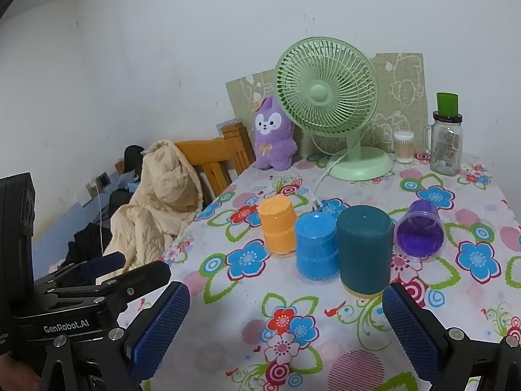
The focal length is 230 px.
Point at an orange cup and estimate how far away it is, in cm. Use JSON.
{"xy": [277, 226], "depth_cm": 34.7}
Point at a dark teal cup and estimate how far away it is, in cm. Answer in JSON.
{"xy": [365, 247], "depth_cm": 22.4}
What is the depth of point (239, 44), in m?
0.56
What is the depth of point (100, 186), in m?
1.08
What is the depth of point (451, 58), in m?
0.38
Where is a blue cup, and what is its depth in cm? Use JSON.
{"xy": [317, 246], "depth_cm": 28.1}
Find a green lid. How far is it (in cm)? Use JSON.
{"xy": [447, 105], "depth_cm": 36.6}
